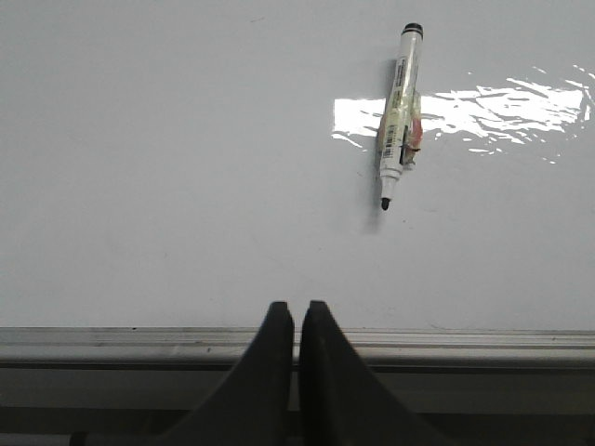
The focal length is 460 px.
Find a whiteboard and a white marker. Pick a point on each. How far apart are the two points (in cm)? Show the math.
Whiteboard: at (189, 143), depth ≈ 32.5 cm
White marker: at (402, 120), depth ≈ 30.1 cm
Difference in the image plane ≈ 14.6 cm
Depth difference = 32.5 − 30.1 = 2.4 cm
Straight-line distance = √(difference in the image plane² + depth difference²) = √(14.6² + 2.4²) = 14.8 cm
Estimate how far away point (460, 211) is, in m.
0.307
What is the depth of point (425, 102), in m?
0.334
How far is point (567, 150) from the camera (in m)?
0.320
